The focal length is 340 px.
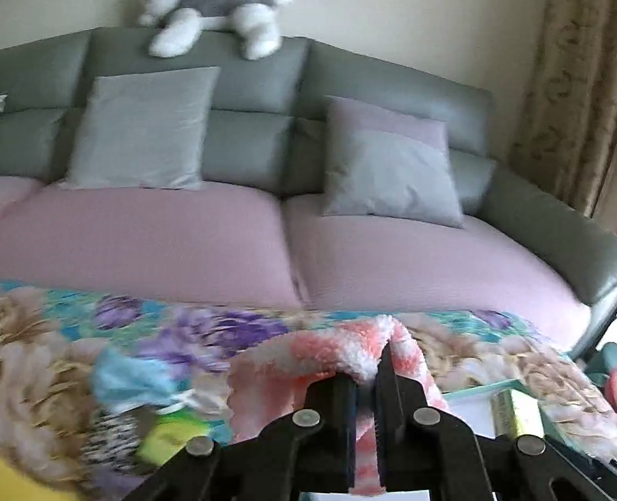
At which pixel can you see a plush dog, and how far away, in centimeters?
(217, 15), 90.4 centimeters

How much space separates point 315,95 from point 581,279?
99.0cm

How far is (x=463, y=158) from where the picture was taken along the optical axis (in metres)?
1.12

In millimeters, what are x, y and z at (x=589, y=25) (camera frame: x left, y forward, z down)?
(-1147, 828, -1015)

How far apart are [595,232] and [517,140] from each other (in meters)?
0.88

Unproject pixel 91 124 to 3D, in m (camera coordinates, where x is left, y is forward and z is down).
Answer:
(0.610, 0.751, -0.347)

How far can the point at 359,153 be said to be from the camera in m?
0.86

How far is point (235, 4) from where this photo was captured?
2.888 ft

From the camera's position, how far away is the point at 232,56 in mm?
919

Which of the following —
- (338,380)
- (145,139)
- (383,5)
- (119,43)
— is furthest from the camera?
(383,5)

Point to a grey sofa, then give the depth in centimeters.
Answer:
[250, 144], 95.7 centimeters

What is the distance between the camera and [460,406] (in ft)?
1.12

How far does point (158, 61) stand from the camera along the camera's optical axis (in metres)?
0.86

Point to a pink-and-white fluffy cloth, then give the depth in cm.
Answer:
(300, 360), 10.3 cm

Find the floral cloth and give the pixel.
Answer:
(1, 354)

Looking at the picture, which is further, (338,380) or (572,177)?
(572,177)

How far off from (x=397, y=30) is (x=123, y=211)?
1.21 metres

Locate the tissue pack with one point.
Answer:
(518, 418)

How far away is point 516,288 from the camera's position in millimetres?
653

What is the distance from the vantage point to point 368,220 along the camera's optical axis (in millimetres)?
825

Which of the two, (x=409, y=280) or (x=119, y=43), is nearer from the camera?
(x=409, y=280)

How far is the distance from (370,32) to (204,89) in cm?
72.0

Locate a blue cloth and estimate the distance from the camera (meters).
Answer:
(131,379), 0.263 meters
